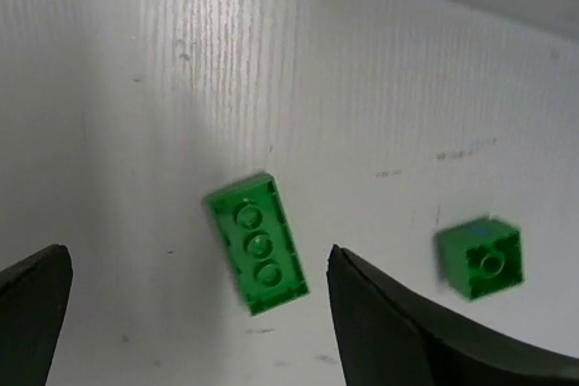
1. If the small green brick near (480, 257) and the long green brick near (257, 243) swapped places, on which side of the small green brick near (480, 257) would the long green brick near (257, 243) then be in the image, left or right?
right
2. Taking x to grow rightward, would the offset dx = x_object - x_centre for the small green brick near (480, 257) be negative or positive?
positive
